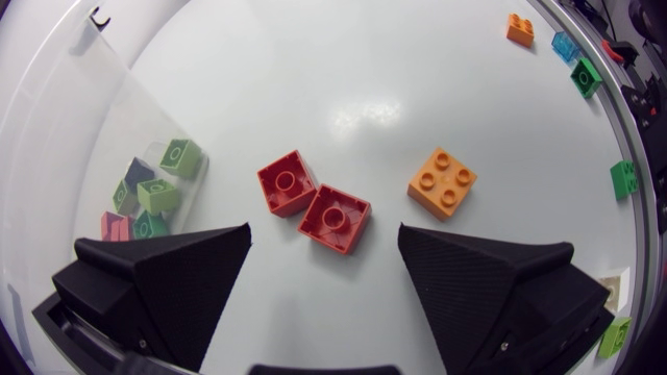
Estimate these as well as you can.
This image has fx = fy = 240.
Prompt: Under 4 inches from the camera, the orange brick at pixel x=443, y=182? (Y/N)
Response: N

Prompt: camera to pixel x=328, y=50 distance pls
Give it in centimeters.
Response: 21.6 centimeters

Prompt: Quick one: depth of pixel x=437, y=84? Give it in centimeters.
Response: 17.0 centimeters

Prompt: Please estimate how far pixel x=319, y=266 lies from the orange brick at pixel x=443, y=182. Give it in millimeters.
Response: 92 millimeters

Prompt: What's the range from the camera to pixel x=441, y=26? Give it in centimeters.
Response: 19.6 centimeters

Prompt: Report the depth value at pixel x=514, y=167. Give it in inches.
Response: 5.1 inches

